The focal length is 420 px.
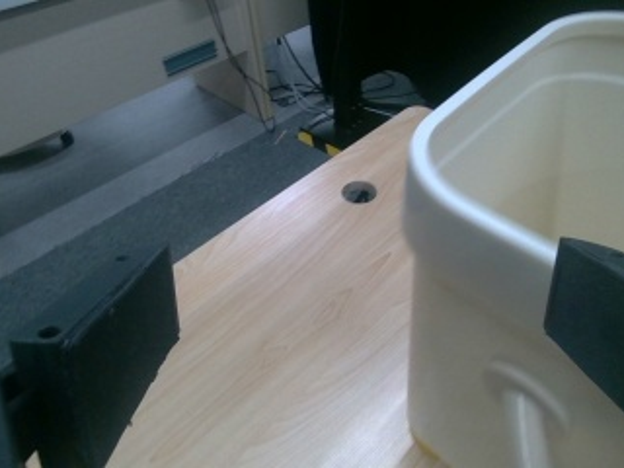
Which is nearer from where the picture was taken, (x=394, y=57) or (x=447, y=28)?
(x=447, y=28)

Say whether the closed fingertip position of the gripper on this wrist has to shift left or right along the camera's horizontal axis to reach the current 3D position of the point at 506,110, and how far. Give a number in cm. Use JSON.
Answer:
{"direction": "right", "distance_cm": 8.8}

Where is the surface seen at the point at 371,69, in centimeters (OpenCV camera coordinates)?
(23.0, -63.8, 163.2)

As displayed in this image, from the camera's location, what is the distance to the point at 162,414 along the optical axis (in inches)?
15.50

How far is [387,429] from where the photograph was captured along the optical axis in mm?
371

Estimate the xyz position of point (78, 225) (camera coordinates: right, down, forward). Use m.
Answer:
(-0.802, -0.030, 1.460)

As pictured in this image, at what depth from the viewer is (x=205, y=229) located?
1409 mm

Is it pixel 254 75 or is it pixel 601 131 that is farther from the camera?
pixel 254 75

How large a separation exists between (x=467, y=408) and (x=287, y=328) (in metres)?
0.252

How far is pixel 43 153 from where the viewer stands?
1778 millimetres

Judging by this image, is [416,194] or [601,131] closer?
[416,194]

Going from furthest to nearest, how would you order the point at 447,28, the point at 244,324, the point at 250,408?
1. the point at 447,28
2. the point at 244,324
3. the point at 250,408

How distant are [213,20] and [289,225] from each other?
119.3 cm

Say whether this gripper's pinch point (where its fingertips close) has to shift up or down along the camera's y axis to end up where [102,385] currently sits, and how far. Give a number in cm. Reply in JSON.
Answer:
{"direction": "down", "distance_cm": 1.7}

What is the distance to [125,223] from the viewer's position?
145.4 cm

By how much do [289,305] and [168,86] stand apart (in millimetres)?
1951

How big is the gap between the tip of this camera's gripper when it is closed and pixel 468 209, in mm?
49

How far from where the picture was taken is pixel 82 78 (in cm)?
127.9

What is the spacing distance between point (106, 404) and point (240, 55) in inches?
68.12

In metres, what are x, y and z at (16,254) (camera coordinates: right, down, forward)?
(-0.966, 0.067, 1.386)

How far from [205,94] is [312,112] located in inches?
22.00

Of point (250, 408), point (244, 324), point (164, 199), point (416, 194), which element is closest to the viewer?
point (416, 194)

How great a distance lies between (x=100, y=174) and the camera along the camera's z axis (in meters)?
1.656

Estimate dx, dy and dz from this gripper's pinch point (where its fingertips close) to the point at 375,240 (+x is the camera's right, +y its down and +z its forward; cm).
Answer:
(6.8, 0.1, 41.5)

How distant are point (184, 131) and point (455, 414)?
1798 mm

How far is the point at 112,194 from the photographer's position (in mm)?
1564

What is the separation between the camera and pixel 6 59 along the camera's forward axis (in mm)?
1128
